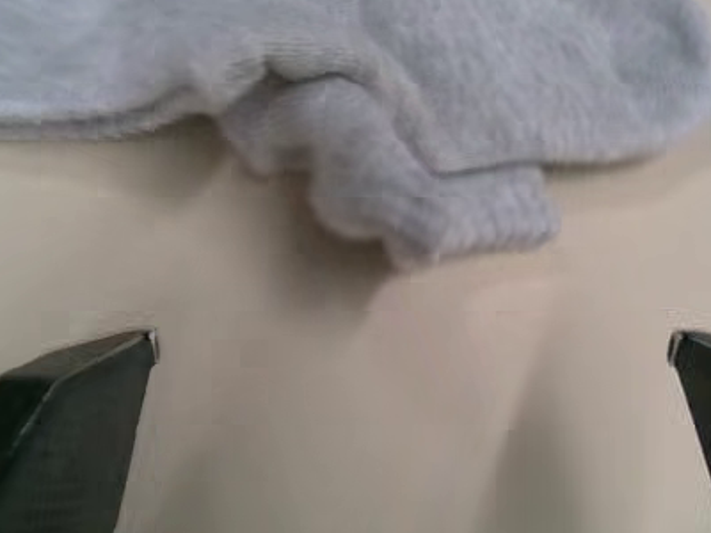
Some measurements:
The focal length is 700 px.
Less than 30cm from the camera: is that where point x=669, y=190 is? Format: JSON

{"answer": true}

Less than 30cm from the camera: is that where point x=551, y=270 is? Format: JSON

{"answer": true}

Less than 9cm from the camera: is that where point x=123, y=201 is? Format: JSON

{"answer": false}

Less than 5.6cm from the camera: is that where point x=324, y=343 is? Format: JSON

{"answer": false}

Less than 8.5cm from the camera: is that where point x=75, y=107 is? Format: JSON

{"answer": false}

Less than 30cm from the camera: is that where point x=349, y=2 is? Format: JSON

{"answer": true}

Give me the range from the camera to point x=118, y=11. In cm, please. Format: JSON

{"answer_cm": 15.9}

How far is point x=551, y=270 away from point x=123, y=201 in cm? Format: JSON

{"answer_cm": 8.8}

